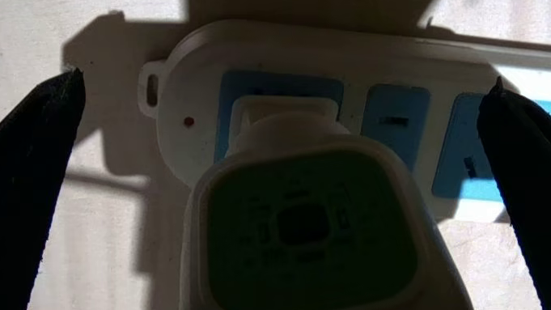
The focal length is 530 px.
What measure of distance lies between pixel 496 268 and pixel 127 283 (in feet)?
0.506

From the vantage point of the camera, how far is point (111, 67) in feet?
0.627

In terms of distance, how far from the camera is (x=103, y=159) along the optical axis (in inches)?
8.19

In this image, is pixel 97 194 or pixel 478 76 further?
pixel 97 194

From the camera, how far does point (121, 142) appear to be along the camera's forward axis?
0.206 meters

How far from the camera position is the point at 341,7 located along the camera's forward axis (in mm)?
183

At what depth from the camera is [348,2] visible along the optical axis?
18.2 centimetres

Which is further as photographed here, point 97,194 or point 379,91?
point 97,194

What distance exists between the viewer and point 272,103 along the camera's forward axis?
15.3 cm

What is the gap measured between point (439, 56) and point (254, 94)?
0.057 meters

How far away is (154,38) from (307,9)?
56 mm

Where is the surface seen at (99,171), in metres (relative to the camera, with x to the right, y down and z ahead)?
(-0.071, 0.007, 0.210)

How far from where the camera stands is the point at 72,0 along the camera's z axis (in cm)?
17.8

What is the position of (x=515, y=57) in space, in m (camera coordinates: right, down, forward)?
(0.075, -0.031, 0.169)

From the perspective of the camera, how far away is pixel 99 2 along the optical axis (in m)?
0.179

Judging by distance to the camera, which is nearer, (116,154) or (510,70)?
(510,70)

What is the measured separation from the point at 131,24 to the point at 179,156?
2.14 inches

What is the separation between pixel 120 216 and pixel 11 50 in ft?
0.259

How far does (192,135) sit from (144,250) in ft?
0.277

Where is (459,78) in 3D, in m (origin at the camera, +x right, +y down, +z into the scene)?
(0.055, -0.023, 0.161)

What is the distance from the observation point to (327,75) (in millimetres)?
157
